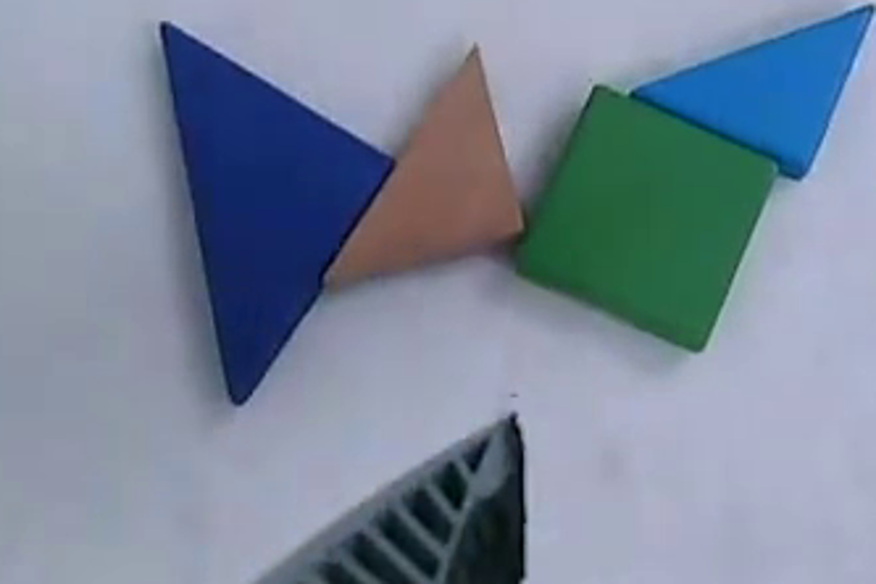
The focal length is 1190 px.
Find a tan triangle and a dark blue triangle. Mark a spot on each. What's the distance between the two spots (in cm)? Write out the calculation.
Tan triangle: pixel (448, 203), depth ≈ 19.9 cm
Dark blue triangle: pixel (285, 182), depth ≈ 19.9 cm
Difference across the image ≈ 2.7 cm
Depth difference = 19.9 - 19.9 = 0.0 cm
Distance = sqrt(difference across the image^2 + depth difference^2) = sqrt(2.7^2 + 0.0^2) = 2.7 cm
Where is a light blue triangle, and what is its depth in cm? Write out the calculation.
Pixel: (769, 93)
Opposite edges: (750, 46), (797, 177)
Apparent size = sqrt((797 - 750)^2 + (177 - 46)^2) = 139 px
Physical size ≈ 2.4 cm
Depth = focal length * physical size / apparent size = 1190 * 2.4 / 139 = 20.5 cm
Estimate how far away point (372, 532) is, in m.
0.104
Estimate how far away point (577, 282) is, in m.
0.197
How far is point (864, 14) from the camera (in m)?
0.210
